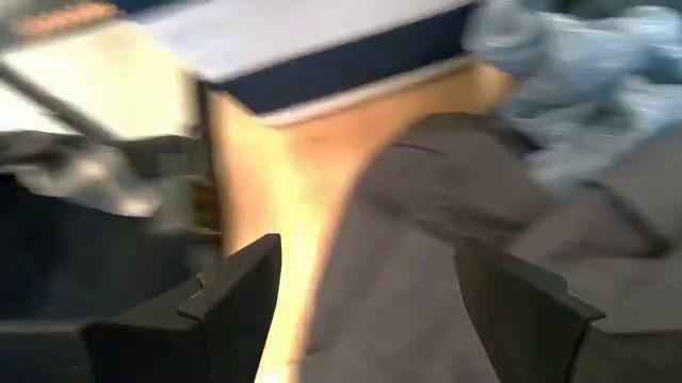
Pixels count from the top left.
Q: Q: lateral offset of the dark grey garment located at (445,187) from the end effector's fingertips. Roughly is fine. Don't use digits.
A: Six centimetres to the right
Q: In gripper-forward terms, how far away is the dark grey garment located at (445,187) from the tips? Roughly is fine. Don't use digits.
A: Thirteen centimetres
